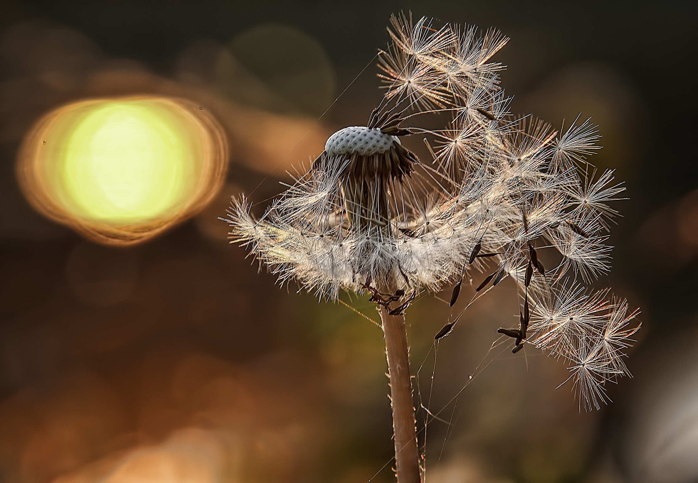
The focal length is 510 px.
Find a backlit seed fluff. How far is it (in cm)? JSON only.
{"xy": [454, 200], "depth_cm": 6.5}
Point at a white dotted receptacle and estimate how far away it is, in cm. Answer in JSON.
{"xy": [359, 141], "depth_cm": 5.9}
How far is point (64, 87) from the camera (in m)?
0.088
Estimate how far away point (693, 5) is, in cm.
9.4
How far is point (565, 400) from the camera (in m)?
0.097
